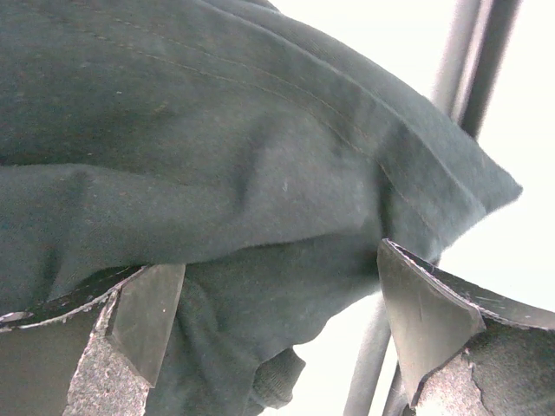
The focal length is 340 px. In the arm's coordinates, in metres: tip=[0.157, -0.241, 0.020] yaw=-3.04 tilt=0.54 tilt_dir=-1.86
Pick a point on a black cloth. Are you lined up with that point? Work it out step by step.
Black cloth: at (212, 136)
Going straight down, the gripper lands at: (278, 251)
Error right in the picture ~ -0.024 m
Error up in the picture ~ 0.053 m
Picture right, in the arm's axes = (cos(yaw), sin(yaw)) = (cos(-3.04), sin(-3.04)) = (-0.995, -0.101)
Picture up, in the arm's axes = (-sin(yaw), cos(yaw)) = (0.101, -0.995)
Move = error right * picture right + error up * picture up = -0.024 * (-0.995, -0.101) + 0.053 * (0.101, -0.995) = (0.029, -0.050) m
Target = tip + move = (0.157, -0.241) + (0.029, -0.050) = (0.186, -0.291) m
Distance to move = sqrt(0.029**2 + (-0.050)**2) = 0.058 m
Lined up (within 0.02 m)? 0.058 >= 0.02, so no
